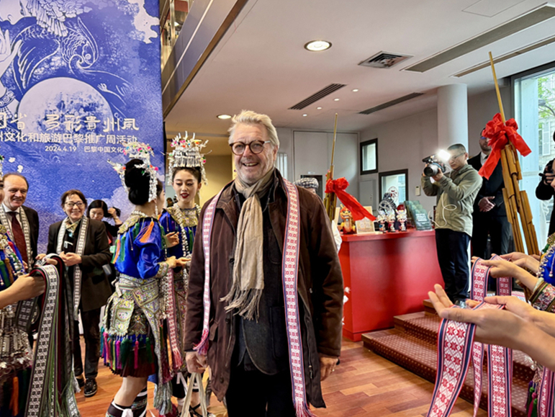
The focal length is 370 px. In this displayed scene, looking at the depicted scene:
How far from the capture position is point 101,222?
2.98m

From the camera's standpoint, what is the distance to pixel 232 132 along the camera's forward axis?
1.52 metres

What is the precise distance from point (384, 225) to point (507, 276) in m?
2.84

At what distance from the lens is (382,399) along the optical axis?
8.67 ft

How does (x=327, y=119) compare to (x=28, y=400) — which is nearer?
(x=28, y=400)

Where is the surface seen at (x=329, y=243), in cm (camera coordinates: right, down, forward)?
(20, 14, 144)

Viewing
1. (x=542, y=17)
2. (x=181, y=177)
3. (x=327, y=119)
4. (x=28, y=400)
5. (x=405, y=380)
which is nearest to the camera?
(x=28, y=400)

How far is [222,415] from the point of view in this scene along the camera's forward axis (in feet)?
7.96

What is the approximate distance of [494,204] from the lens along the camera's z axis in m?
3.94

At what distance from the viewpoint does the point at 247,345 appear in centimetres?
134

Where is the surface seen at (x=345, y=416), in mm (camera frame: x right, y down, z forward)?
(447, 1374, 2431)

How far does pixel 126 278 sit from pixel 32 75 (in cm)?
233

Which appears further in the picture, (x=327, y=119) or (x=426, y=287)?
(x=327, y=119)

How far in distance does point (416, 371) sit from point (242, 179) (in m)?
2.46

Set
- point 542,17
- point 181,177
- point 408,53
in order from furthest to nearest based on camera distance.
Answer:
point 408,53
point 542,17
point 181,177

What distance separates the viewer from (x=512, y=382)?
2584 millimetres

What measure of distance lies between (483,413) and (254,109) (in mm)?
5713

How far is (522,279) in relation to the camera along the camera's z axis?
1252 millimetres

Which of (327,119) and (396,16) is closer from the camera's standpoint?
(396,16)

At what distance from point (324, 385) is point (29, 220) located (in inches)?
104

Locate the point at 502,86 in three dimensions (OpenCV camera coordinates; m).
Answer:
(3.42, -1.85, 5.63)

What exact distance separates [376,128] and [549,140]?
13.3ft

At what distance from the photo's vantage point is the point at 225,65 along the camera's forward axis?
4.51 metres
